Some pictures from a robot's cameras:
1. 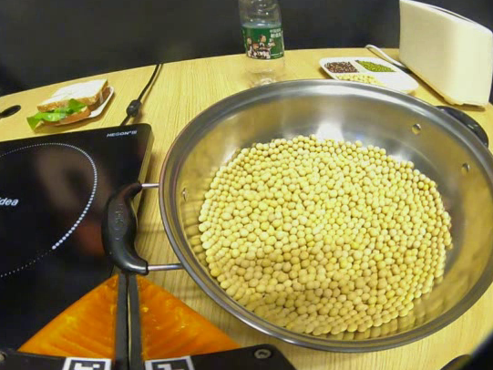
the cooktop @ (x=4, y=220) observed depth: 17.9 centimeters
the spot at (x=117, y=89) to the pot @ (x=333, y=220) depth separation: 26.4 centimeters
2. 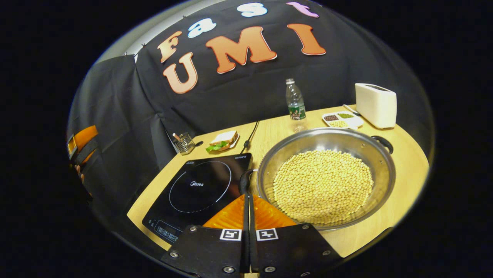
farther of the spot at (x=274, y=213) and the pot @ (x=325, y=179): the pot @ (x=325, y=179)
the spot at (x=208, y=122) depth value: 83.7 centimeters
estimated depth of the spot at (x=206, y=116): 80.6 centimeters
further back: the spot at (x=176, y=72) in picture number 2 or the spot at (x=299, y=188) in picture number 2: the spot at (x=176, y=72) in picture number 2
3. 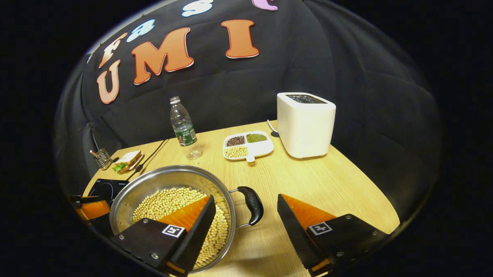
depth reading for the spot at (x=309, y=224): 7.4 centimeters
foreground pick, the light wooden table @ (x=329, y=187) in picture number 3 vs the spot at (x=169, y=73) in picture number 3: the light wooden table @ (x=329, y=187) in picture number 3
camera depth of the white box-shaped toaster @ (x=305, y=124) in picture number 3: 26.4 centimeters
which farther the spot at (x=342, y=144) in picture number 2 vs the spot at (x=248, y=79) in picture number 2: the spot at (x=248, y=79) in picture number 2
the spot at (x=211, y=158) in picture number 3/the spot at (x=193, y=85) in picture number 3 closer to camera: the spot at (x=211, y=158) in picture number 3
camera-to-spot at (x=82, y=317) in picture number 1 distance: 9.3 centimeters
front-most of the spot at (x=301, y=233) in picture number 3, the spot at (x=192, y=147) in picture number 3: the spot at (x=301, y=233) in picture number 3
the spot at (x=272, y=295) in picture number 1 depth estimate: 17.9 centimeters
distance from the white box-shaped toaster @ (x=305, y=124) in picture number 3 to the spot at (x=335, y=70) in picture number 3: 62.9 centimeters
